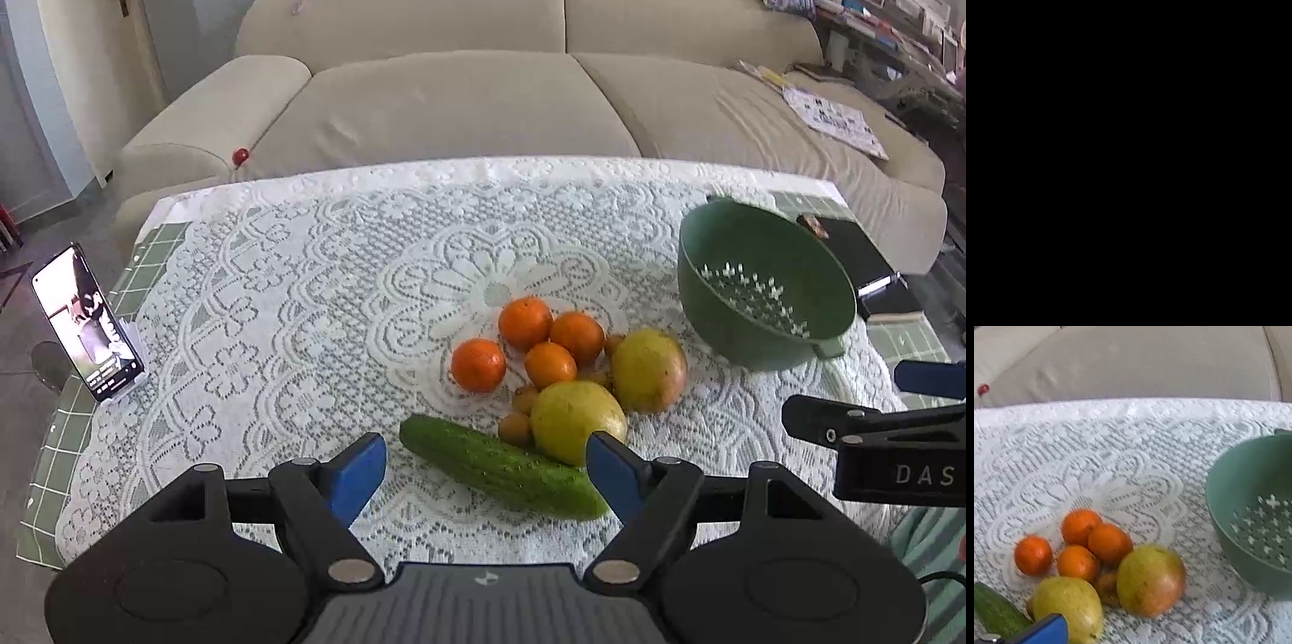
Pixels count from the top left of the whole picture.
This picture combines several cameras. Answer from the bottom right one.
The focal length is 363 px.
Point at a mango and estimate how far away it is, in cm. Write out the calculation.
Pixel: (1150, 581)
Edge pixels: (1134, 615), (1165, 548)
Apparent span = √((1165 - 1134)² + (615 - 548)²) = 74 px
True span ≈ 6.6 cm
Depth = focal length · true span / apparent span = 363 · 6.6 / 74 = 32.4 cm
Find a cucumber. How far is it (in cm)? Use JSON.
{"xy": [997, 617], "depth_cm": 30.3}
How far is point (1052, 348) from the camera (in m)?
0.90
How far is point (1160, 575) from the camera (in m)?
0.31
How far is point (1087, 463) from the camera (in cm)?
51.5
